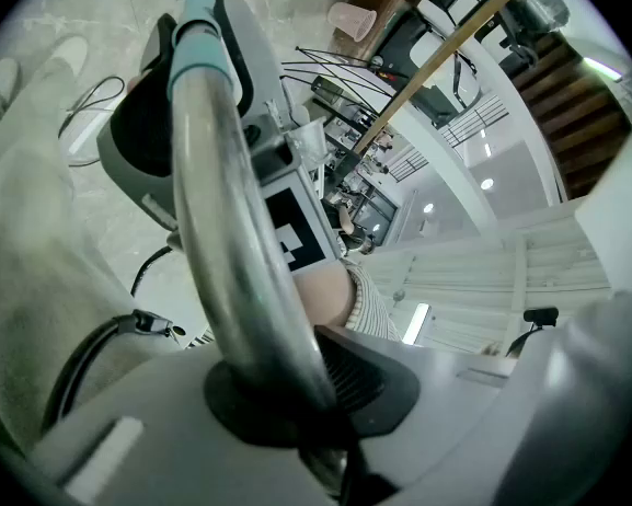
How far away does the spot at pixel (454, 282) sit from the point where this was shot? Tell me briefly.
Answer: The spot at pixel (454, 282) lies at roughly 196.8cm from the camera.
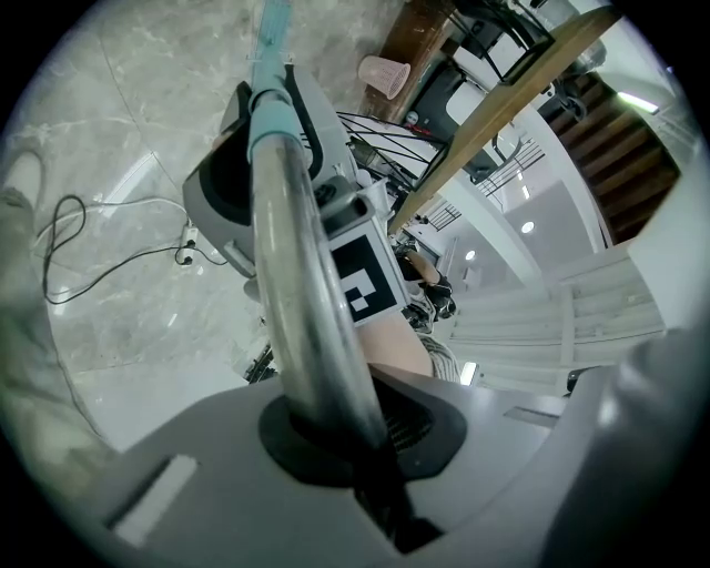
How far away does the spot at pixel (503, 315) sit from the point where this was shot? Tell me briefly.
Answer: The spot at pixel (503, 315) lies at roughly 195.0cm from the camera.
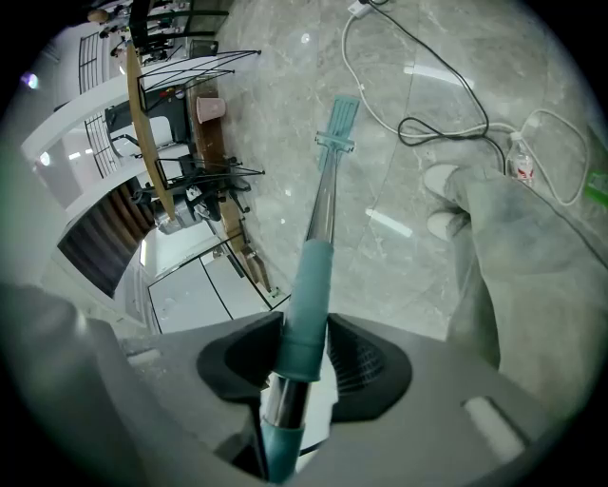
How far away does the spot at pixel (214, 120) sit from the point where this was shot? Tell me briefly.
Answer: The spot at pixel (214, 120) lies at roughly 116.7cm from the camera.
